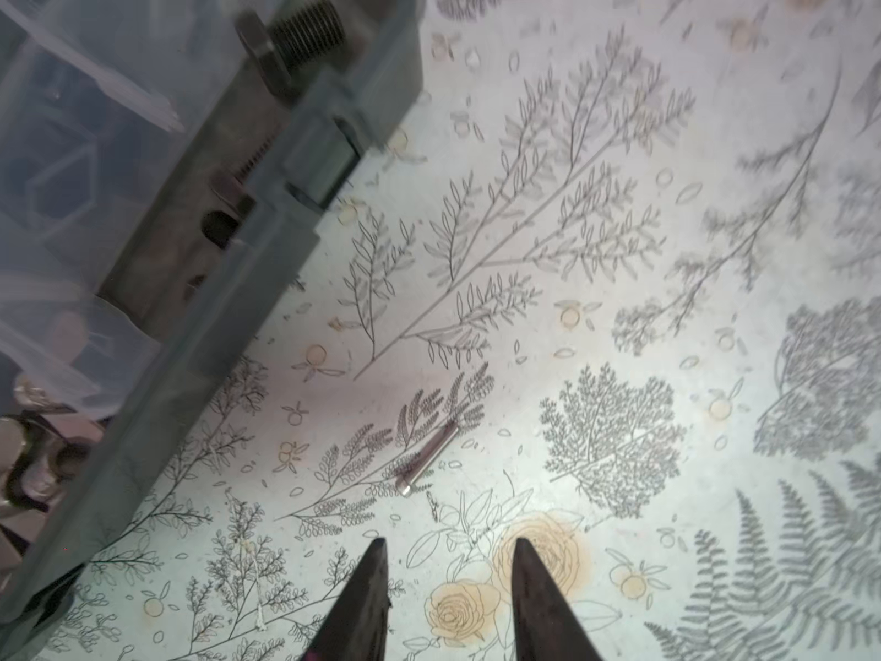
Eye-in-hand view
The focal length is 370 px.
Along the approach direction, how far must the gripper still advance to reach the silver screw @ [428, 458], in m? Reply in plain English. I'd say 0.057 meters.
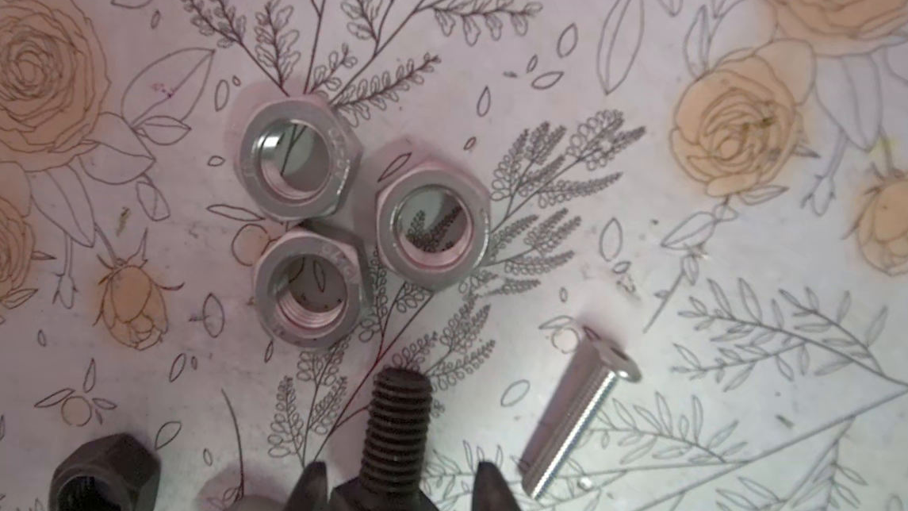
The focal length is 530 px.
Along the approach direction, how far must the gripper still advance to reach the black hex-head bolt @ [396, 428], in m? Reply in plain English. I'd say 0.015 meters.
